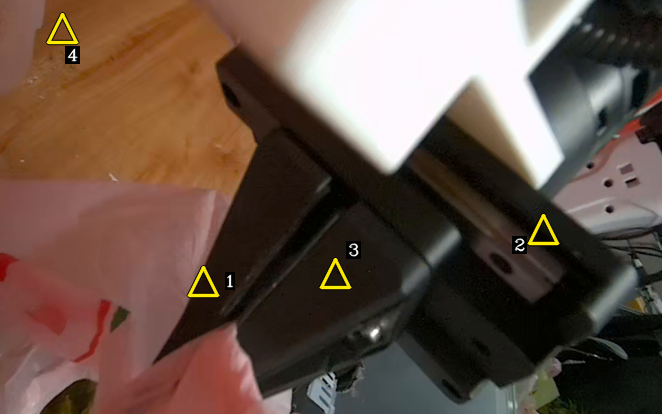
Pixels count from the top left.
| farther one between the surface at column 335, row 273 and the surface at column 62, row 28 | the surface at column 62, row 28 |
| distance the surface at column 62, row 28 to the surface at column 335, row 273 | 0.410 m |
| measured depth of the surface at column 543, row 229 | 0.129 m |
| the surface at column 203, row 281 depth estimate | 0.136 m |
